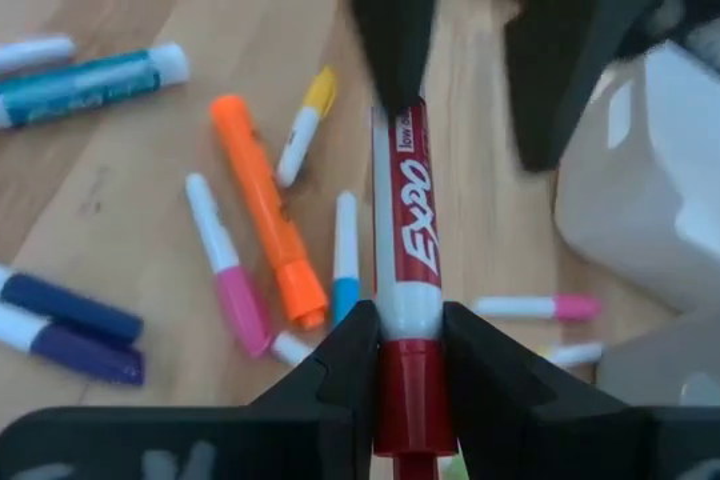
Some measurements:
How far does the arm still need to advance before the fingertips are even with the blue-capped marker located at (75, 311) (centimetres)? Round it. Around 4 cm forward.
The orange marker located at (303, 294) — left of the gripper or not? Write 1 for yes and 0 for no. 1
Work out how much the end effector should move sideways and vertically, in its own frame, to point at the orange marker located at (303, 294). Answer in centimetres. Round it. It's 4 cm left and 3 cm down.
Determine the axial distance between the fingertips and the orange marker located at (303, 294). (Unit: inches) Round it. Approx. 3 in.
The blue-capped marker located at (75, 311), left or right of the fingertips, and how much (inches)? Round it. About 5 in left, I think.
